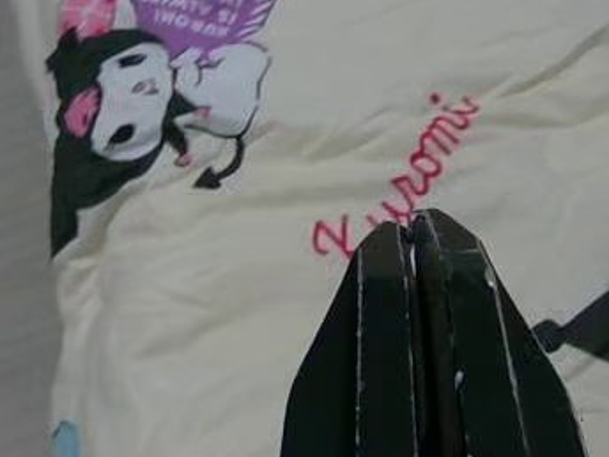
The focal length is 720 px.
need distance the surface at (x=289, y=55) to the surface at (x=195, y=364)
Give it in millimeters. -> 209 mm
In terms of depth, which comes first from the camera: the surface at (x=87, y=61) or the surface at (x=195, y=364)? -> The surface at (x=195, y=364)
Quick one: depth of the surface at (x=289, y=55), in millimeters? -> 490 mm
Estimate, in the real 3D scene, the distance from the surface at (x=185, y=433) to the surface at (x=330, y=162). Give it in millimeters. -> 177 mm
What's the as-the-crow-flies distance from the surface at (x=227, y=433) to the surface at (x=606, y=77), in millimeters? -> 309 mm
